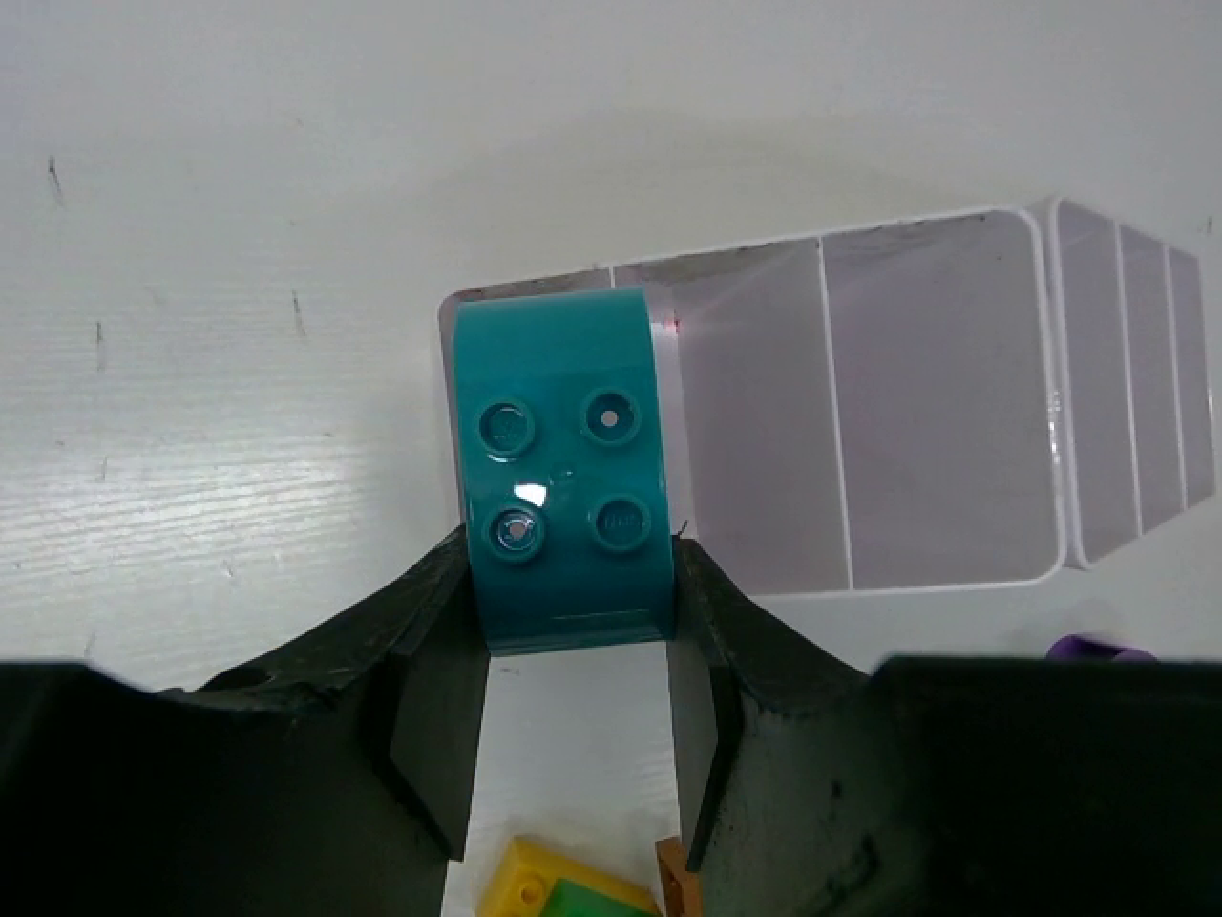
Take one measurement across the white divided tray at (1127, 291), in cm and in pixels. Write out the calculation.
Real span ≈ 9.2 cm
Opposite edges: (1117, 222), (1145, 530)
Span in the image = √((1145 - 1117)² + (530 - 222)²) = 309 px
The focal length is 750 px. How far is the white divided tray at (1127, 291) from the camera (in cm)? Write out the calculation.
Distance = focal length × real span / span in the image = 750 × 9.2 / 309 = 22.3 cm
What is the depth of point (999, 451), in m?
0.201
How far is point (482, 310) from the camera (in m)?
0.123
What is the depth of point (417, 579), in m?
0.113
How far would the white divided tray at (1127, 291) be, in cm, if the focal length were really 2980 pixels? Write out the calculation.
Distance = focal length × real span / span in the image = 2980 × 9.2 / 309 = 88.7 cm
